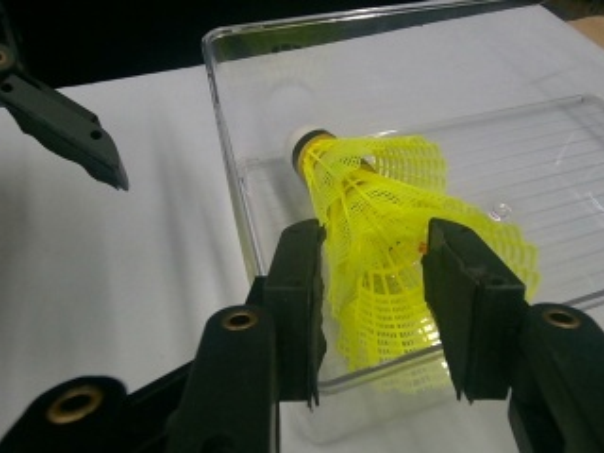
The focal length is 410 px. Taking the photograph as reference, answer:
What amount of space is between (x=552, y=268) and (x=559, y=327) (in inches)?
5.86

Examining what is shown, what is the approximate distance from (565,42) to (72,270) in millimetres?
379

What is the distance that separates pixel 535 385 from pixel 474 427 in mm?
103

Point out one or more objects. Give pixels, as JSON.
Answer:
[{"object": "yellow shuttlecock", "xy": [374, 189]}, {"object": "clear plastic bin", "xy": [601, 170]}]

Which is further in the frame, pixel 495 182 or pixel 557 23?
pixel 557 23

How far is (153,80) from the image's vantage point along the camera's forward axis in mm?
289

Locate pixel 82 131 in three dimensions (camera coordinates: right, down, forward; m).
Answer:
(-0.068, -0.030, 0.133)

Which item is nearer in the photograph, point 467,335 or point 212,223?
point 467,335

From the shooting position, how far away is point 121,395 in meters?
0.057

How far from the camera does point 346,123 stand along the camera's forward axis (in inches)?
10.17

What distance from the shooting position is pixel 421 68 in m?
0.293

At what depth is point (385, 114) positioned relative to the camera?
0.865 feet

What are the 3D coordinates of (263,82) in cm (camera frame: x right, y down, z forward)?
(-2.6, -10.0, 28.7)

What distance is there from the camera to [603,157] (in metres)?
0.233

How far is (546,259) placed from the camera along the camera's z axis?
0.627 feet

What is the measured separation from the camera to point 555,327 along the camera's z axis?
0.205 feet

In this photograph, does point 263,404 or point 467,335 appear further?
point 467,335
